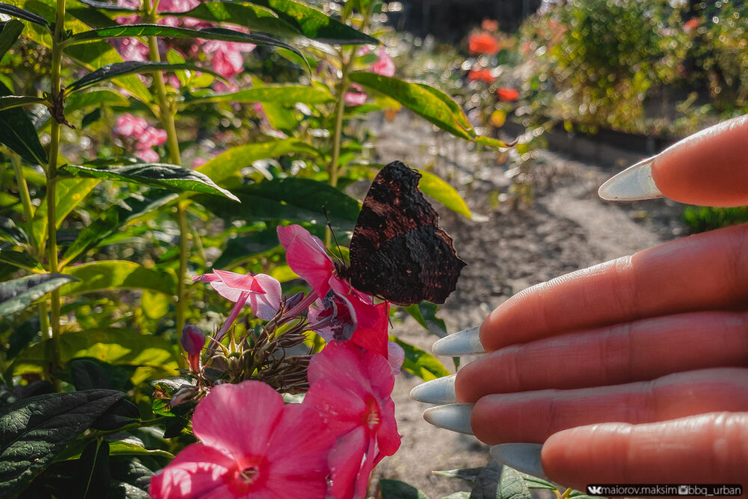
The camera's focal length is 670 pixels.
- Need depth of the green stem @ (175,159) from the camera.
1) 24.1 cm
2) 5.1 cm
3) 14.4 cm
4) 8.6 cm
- 1
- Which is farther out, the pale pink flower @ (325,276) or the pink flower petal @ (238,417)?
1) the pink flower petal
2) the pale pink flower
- 2
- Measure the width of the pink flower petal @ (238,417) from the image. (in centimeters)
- 1.8 cm
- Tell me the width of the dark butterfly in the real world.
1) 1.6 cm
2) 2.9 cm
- 2
